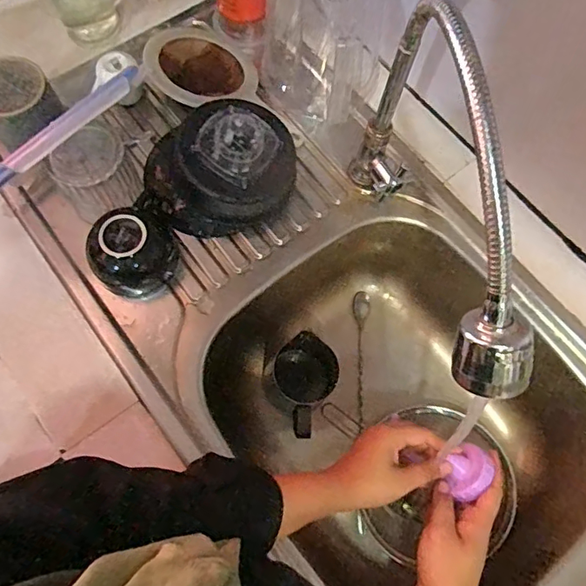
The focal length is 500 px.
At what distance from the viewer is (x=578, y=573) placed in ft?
1.570

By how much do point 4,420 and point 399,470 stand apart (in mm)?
402

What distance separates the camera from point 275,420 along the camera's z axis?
0.656m

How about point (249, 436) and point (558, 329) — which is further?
point (249, 436)

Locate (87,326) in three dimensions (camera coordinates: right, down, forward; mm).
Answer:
(-222, 36, 541)

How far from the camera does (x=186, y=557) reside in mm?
334

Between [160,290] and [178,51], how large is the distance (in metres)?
0.313

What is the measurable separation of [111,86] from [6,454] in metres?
0.377

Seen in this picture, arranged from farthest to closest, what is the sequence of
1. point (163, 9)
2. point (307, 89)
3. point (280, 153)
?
point (163, 9) > point (307, 89) > point (280, 153)

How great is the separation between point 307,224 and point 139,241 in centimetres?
19.4

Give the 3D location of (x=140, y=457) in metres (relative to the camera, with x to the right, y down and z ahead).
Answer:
(-0.150, 0.162, 0.493)

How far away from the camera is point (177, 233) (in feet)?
1.868

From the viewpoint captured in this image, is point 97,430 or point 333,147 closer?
point 97,430

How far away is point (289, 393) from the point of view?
610 millimetres

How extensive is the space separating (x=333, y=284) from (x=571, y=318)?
0.293m

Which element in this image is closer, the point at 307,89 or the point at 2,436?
the point at 2,436

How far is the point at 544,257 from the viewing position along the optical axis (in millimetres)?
585

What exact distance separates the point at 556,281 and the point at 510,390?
27.6 cm

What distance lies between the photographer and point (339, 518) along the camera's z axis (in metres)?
0.636

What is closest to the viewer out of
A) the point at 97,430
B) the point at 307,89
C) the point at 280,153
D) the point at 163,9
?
the point at 97,430

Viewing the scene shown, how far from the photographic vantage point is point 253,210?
56.7 centimetres

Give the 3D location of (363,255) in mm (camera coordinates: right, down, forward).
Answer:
(99, -53, 699)

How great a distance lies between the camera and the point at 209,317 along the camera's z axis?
1.805 ft
